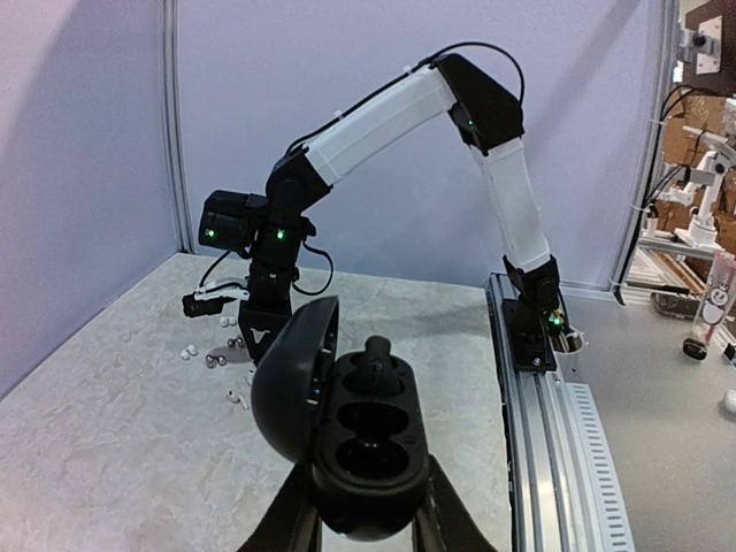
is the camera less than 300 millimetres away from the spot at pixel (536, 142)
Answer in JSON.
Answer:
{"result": false}
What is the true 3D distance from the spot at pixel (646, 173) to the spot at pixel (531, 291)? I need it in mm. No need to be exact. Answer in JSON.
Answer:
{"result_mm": 397}
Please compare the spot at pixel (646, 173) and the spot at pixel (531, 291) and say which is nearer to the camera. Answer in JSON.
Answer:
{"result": "spot at pixel (531, 291)"}
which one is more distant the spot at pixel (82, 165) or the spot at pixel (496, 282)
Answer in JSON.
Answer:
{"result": "spot at pixel (496, 282)"}
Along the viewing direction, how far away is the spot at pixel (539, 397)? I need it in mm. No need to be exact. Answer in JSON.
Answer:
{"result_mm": 492}
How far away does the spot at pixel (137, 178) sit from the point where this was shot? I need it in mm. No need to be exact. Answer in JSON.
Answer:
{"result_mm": 716}
